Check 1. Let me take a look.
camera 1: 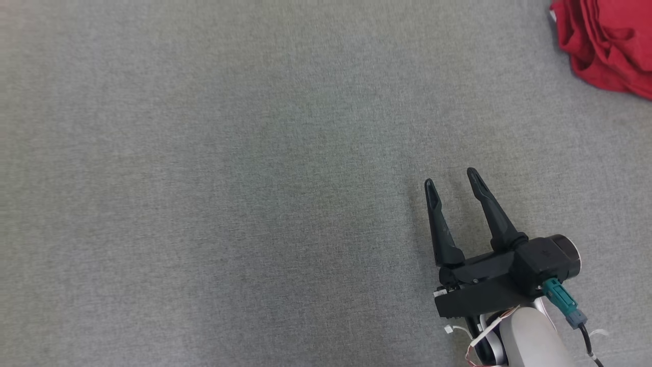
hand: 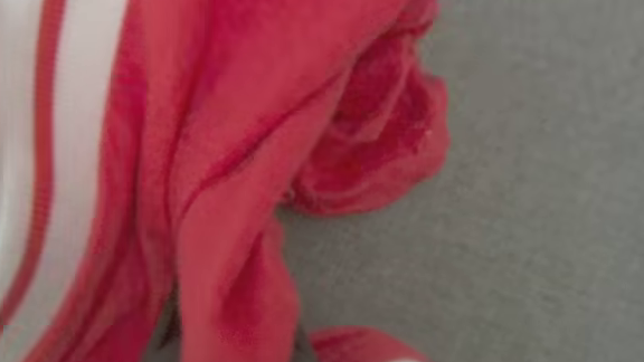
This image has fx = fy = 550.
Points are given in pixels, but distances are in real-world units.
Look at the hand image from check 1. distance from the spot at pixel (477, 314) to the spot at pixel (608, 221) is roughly 47 mm
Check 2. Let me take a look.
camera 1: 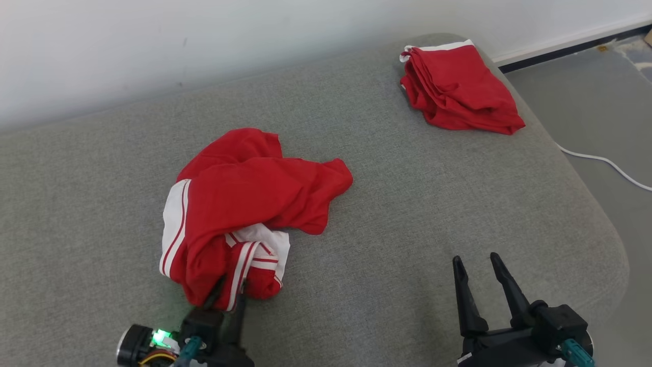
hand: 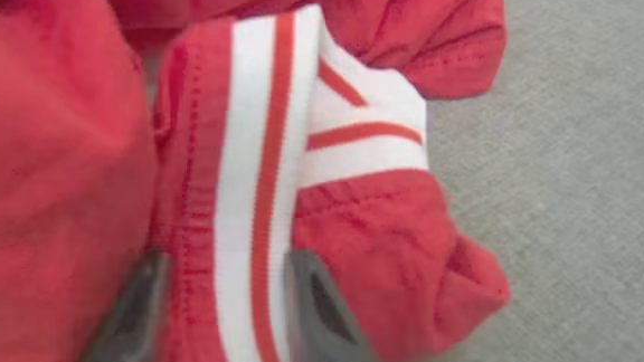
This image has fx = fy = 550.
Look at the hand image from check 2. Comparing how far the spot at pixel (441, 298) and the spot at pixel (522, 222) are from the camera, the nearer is the spot at pixel (441, 298).
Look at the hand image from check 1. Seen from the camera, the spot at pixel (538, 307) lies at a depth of 147 mm.
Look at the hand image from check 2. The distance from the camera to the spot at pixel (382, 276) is 108 mm.
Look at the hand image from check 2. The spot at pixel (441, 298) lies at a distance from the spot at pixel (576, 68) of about 146 mm.
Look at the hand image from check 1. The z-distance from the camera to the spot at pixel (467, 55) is 193 mm.
